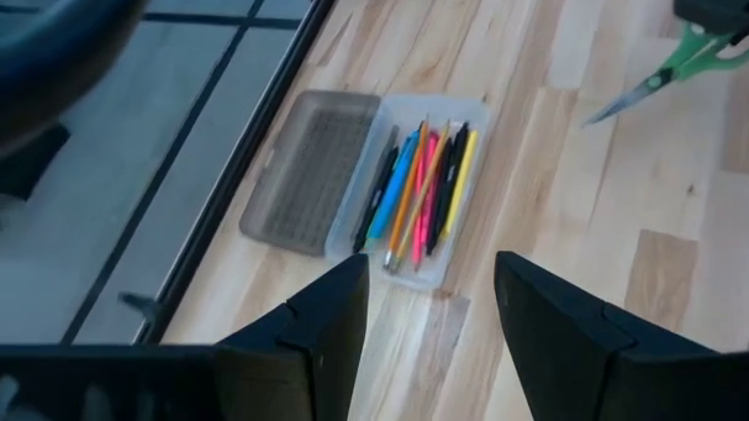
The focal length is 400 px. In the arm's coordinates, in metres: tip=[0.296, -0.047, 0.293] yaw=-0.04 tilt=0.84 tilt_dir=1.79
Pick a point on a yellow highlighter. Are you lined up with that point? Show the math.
Yellow highlighter: at (473, 135)
Where the gripper would land, going straight down: (500, 361)
Gap right in the picture ~ -0.004 m
Gap up in the picture ~ 0.242 m
Picture right, in the arm's axes = (cos(yaw), sin(yaw)) = (cos(-0.04), sin(-0.04)) = (0.999, -0.040)
Picture up, in the arm's axes = (-sin(yaw), cos(yaw)) = (0.040, 0.999)
Move = gap right * picture right + gap up * picture up = -0.004 * (0.999, -0.040) + 0.242 * (0.040, 0.999) = (0.006, 0.242) m
Goal = tip + move = (0.296, -0.047) + (0.006, 0.242) = (0.302, 0.195) m
Length of the move = sqrt(0.006**2 + 0.242**2) = 0.242 m
Lined up (within 0.02 m)? 0.242 >= 0.02, so no
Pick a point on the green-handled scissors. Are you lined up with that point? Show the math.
Green-handled scissors: at (695, 58)
Where the gripper would land, going straight down: (500, 361)
Gap right in the picture ~ 0.206 m
Gap up in the picture ~ 0.247 m
Picture right, in the arm's axes = (cos(yaw), sin(yaw)) = (cos(-0.04), sin(-0.04)) = (0.999, -0.040)
Picture up, in the arm's axes = (-sin(yaw), cos(yaw)) = (0.040, 0.999)
Move = gap right * picture right + gap up * picture up = 0.206 * (0.999, -0.040) + 0.247 * (0.040, 0.999) = (0.216, 0.239) m
Goal = tip + move = (0.296, -0.047) + (0.216, 0.239) = (0.512, 0.192) m
Length of the move = sqrt(0.216**2 + 0.239**2) = 0.322 m
Lined up (within 0.02 m)? 0.322 >= 0.02, so no
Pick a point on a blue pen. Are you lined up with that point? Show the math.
Blue pen: at (396, 185)
Where the gripper would land, going straight down: (500, 361)
Gap right in the picture ~ -0.095 m
Gap up in the picture ~ 0.188 m
Picture right, in the arm's axes = (cos(yaw), sin(yaw)) = (cos(-0.04), sin(-0.04)) = (0.999, -0.040)
Picture up, in the arm's axes = (-sin(yaw), cos(yaw)) = (0.040, 0.999)
Move = gap right * picture right + gap up * picture up = -0.095 * (0.999, -0.040) + 0.188 * (0.040, 0.999) = (-0.087, 0.192) m
Goal = tip + move = (0.296, -0.047) + (-0.087, 0.192) = (0.209, 0.145) m
Length of the move = sqrt((-0.087)**2 + 0.192**2) = 0.211 m
Lined up (within 0.02 m)? 0.211 >= 0.02, so no
